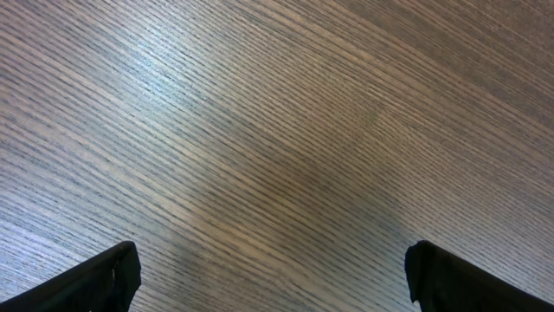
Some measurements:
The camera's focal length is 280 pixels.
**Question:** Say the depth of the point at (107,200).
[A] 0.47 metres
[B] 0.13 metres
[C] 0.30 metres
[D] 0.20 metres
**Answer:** [B] 0.13 metres

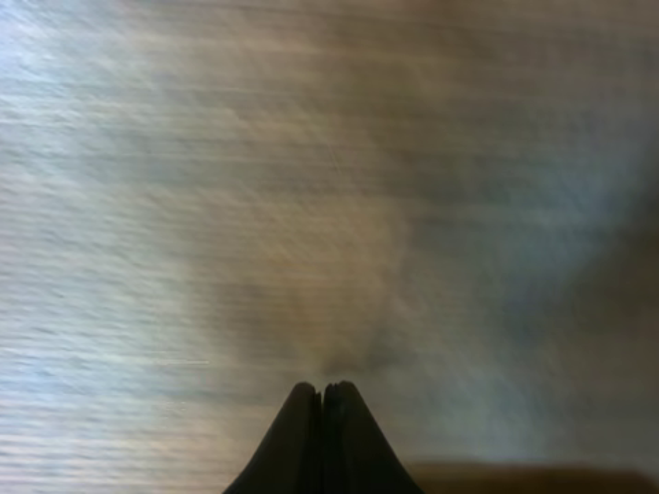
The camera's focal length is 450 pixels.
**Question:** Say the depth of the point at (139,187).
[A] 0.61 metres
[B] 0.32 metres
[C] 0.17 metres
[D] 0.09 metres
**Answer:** [D] 0.09 metres

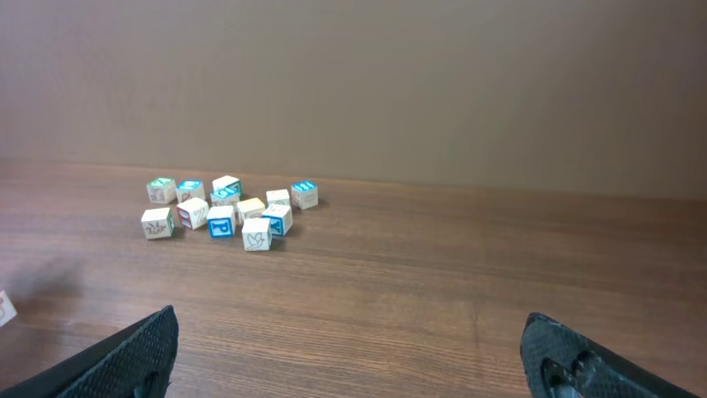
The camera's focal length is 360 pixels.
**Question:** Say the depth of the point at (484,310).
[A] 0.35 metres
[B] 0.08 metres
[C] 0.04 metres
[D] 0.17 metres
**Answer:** [A] 0.35 metres

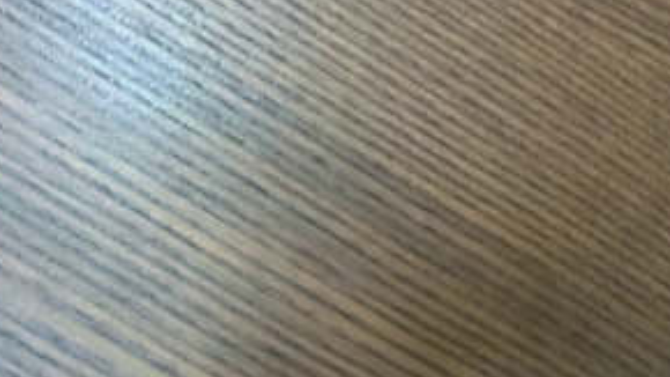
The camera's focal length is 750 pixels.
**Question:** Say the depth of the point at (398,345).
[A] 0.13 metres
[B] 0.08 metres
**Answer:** [A] 0.13 metres

